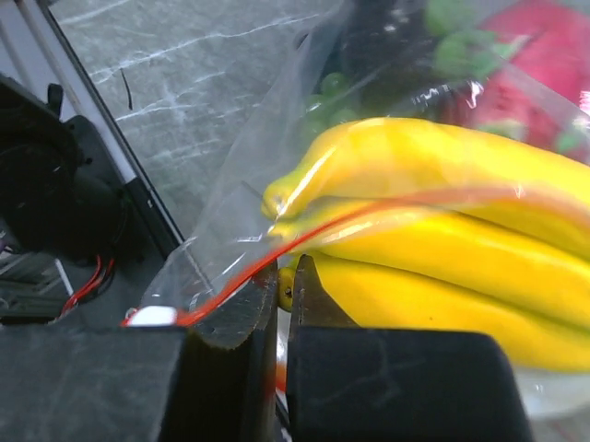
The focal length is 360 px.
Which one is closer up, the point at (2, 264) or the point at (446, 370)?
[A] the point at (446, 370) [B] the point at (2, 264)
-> [A] the point at (446, 370)
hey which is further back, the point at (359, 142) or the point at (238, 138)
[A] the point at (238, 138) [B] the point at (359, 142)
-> [A] the point at (238, 138)
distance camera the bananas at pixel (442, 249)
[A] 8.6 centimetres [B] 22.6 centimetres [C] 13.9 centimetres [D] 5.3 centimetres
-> [C] 13.9 centimetres
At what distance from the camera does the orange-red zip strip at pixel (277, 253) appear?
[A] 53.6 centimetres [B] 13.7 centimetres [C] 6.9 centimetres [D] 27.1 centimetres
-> [B] 13.7 centimetres
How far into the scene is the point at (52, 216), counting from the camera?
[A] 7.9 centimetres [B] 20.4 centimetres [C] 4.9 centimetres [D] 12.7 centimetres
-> [B] 20.4 centimetres
